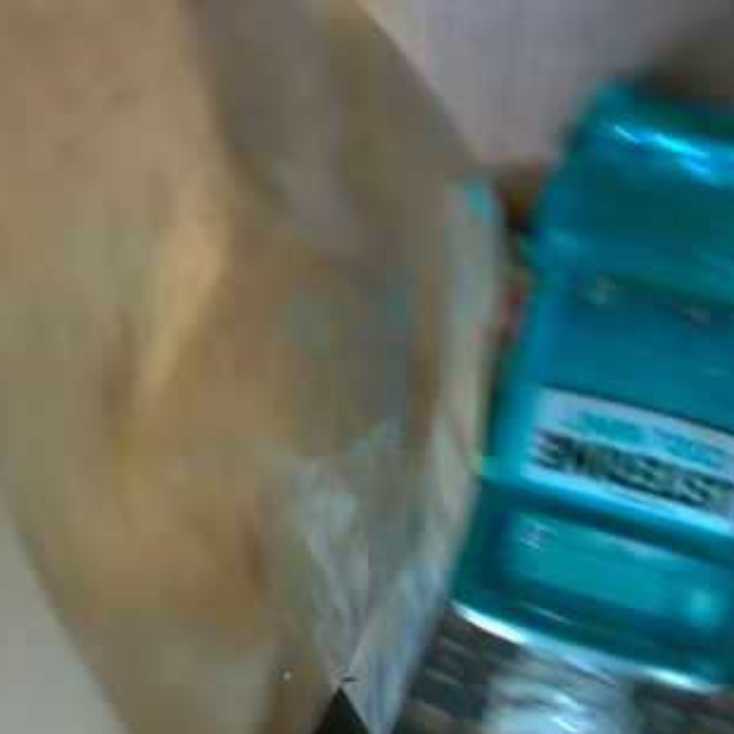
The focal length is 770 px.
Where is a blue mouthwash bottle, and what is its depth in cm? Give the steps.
Pixel: (685, 238)
Edges: (598, 659), (715, 111)
Apparent span = √((715 − 598)² + (659 − 111)²) = 560 px
True span ≈ 13.4 cm
Depth = focal length × true span / apparent span = 770 × 13.4 / 560 = 18.4 cm
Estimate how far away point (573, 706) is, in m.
0.186
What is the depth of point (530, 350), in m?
0.201
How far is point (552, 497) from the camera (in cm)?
18.8
